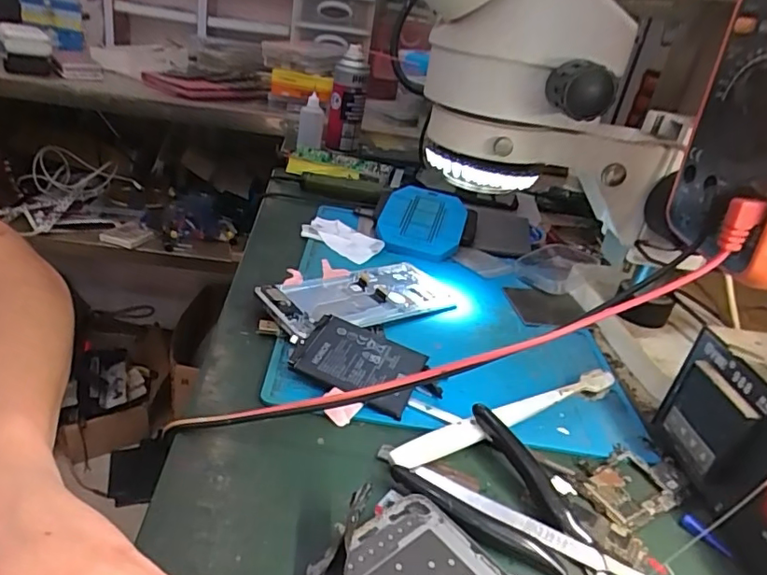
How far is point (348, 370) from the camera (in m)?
0.36
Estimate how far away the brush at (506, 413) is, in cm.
34.3
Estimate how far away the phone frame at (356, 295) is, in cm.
44.8
